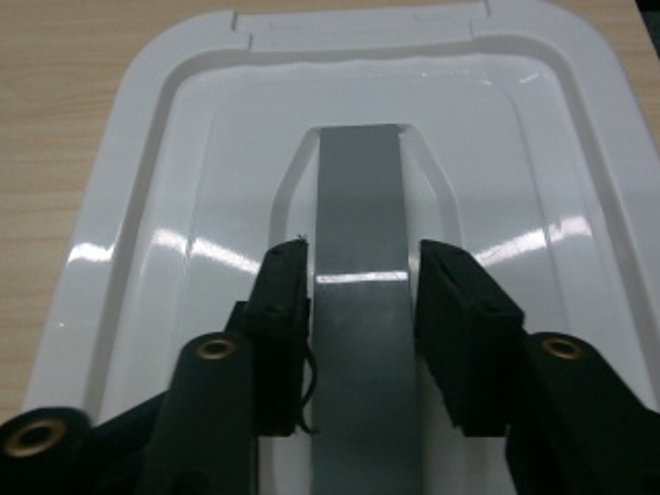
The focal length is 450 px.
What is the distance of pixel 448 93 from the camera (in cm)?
15.0

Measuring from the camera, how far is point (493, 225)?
0.129 m

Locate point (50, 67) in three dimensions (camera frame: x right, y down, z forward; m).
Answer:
(-0.113, -0.073, 0.178)

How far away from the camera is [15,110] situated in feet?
0.554

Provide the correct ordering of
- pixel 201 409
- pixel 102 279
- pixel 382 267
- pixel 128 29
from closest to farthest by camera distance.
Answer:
pixel 201 409 < pixel 382 267 < pixel 102 279 < pixel 128 29

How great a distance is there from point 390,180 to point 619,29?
0.126 metres

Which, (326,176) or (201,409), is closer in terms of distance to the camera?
(201,409)

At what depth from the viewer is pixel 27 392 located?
11.6 centimetres

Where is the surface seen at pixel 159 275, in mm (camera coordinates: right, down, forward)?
(-52, 9, 136)

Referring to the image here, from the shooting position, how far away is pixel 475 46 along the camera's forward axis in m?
0.156

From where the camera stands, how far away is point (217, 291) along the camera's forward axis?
132 millimetres

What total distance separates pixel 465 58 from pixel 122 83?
120 mm

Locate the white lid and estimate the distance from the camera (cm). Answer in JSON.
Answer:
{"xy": [145, 207], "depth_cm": 14.2}

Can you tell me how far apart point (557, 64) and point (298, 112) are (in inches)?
3.49

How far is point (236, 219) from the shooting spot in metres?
0.139

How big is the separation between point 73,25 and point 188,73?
0.073m

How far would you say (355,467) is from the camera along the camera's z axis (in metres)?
0.080

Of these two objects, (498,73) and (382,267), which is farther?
(498,73)
